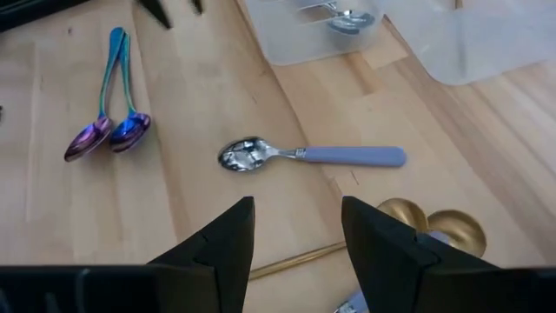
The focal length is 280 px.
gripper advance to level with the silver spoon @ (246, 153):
0.151 m
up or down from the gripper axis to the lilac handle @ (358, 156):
Down
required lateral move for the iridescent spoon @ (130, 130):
Left
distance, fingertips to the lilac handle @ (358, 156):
0.151 m
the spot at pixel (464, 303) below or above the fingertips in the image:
Below
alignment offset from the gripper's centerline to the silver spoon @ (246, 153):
Left: 0.038 m, down: 0.033 m
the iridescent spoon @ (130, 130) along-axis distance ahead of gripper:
0.167 m
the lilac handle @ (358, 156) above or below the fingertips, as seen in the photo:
Above
